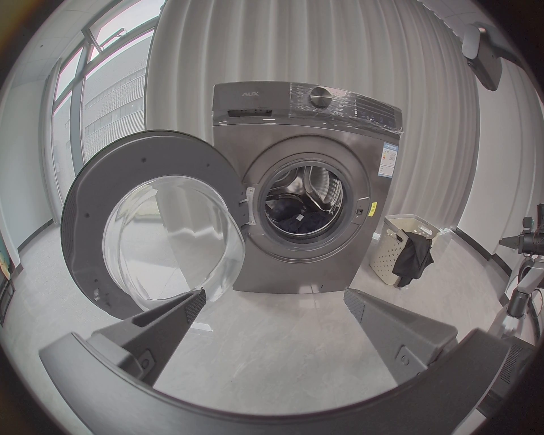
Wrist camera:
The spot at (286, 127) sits 0.36m from the camera.
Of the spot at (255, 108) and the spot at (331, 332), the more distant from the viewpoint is the spot at (331, 332).
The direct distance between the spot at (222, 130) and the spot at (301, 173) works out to 0.43m.
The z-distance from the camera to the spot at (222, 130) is 0.36m.
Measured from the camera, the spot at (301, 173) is 0.69m away.
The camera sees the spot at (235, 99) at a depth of 0.32m.
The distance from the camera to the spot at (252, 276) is 0.62m.
